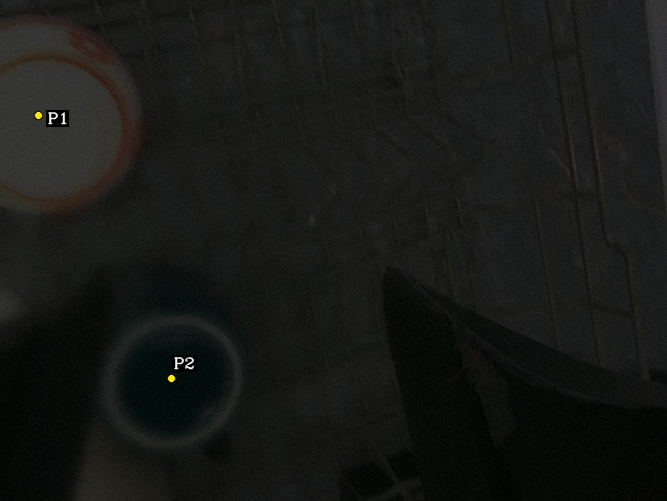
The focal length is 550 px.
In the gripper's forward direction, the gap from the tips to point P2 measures 0.032 m.
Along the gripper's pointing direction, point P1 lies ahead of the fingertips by 0.126 m.
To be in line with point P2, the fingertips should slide 0.040 m left.
